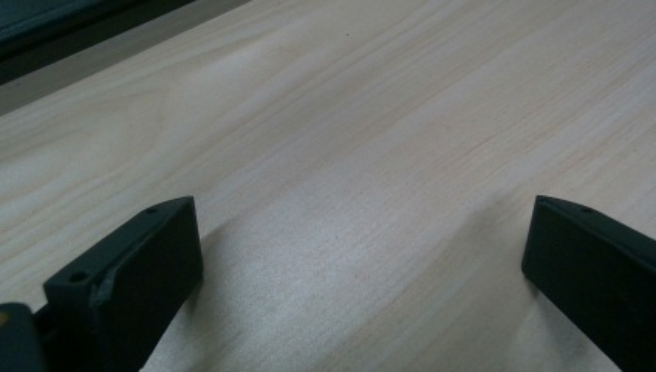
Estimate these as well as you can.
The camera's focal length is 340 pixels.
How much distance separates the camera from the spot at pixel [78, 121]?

Maybe 13.0 cm.

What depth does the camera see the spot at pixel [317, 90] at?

Around 13.4 cm.

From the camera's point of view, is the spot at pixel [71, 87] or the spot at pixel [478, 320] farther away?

The spot at pixel [71, 87], it's more distant.

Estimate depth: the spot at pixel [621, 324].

It's roughly 6.1 cm from the lens.

